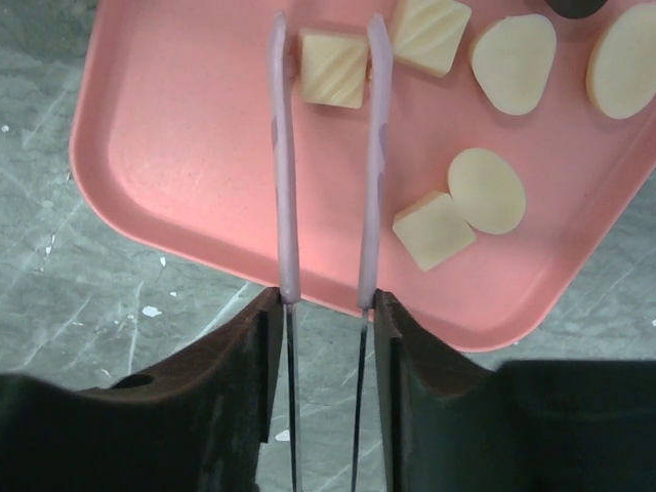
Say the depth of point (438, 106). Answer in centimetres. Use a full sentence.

Seen from the camera, point (438, 106) lies at a depth of 17.7 centimetres.

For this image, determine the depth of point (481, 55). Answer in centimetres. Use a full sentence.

The distance from the camera to point (481, 55) is 15.6 centimetres.

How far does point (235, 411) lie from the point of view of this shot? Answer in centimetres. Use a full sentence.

From where the picture was taken, point (235, 411) is about 8.8 centimetres away.

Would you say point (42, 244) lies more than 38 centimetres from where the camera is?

No

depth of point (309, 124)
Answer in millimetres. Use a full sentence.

The range from the camera to point (309, 124) is 180 millimetres.

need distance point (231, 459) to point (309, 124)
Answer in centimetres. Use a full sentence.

The segment joining point (231, 459) and point (309, 124) has a length of 13.1 centimetres.

